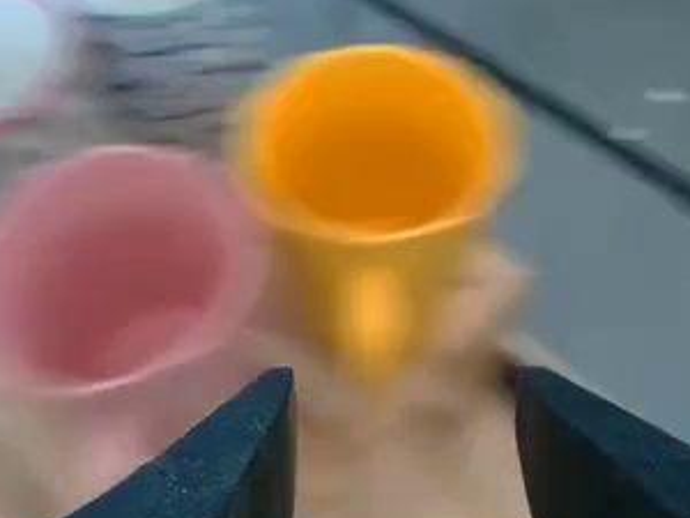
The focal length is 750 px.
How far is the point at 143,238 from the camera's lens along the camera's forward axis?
27.7cm

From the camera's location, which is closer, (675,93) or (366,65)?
(366,65)

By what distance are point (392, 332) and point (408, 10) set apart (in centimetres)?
184.5

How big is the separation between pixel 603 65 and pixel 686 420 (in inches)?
35.92

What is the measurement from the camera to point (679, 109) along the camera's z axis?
1.739m

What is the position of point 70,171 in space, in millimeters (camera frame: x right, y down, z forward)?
(-93, -30, 253)

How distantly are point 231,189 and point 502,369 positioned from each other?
0.275 meters

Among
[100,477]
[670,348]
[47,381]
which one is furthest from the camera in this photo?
[670,348]

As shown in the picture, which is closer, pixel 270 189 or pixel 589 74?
pixel 270 189

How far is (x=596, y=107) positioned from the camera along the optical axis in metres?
1.745

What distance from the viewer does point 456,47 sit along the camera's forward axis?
6.130 ft

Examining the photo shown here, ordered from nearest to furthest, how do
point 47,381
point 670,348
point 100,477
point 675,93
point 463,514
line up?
point 47,381 < point 100,477 < point 463,514 < point 670,348 < point 675,93

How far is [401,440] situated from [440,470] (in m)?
0.030

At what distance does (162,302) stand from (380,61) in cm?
13.6

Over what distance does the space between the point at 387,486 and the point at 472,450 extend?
0.058 m

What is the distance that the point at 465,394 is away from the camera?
17.11 inches

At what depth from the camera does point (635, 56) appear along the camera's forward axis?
184.5 centimetres

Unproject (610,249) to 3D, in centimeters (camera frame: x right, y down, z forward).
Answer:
(53.9, -1.9, 152.0)

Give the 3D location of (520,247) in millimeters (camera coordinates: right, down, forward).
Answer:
(357, -23, 1524)

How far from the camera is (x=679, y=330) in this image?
1.415 metres

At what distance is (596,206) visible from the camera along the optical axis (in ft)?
5.189

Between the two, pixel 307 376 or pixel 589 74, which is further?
pixel 589 74

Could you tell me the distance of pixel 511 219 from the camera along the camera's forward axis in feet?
5.127
